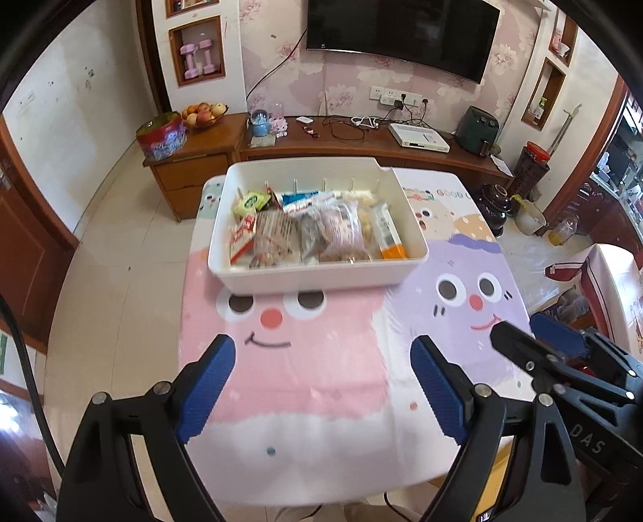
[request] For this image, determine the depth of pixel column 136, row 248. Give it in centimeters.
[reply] 121.3 cm
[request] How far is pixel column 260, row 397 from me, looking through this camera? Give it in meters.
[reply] 0.308 m
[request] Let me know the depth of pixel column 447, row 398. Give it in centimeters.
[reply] 7.1 cm
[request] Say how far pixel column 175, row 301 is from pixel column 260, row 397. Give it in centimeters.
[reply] 97.6 cm
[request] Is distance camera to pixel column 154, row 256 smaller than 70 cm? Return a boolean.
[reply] False
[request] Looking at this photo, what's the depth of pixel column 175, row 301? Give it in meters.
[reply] 1.060 m
